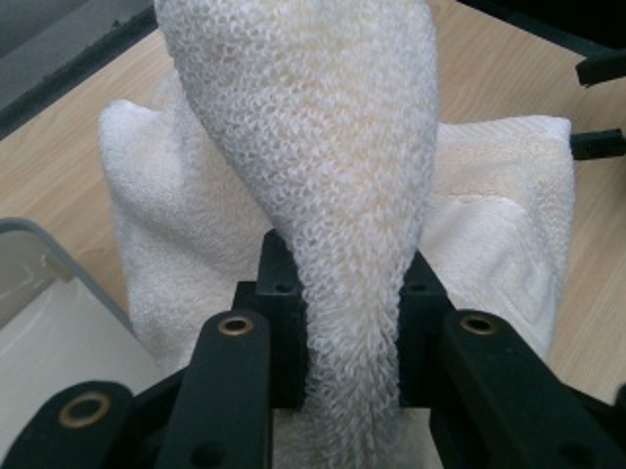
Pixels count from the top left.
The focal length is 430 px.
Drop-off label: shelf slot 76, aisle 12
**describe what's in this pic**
A black gripper is pinching a white towel above a light wood-look surface, with part of a pale container at the lower left.

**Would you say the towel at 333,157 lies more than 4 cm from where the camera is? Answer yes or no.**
Yes

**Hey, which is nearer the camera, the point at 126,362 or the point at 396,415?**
point at 396,415

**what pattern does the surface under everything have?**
light wood grain

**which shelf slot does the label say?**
The label says shelf slot 76.

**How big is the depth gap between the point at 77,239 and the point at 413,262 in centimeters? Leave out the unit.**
28.5

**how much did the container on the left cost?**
can't tell from the photo

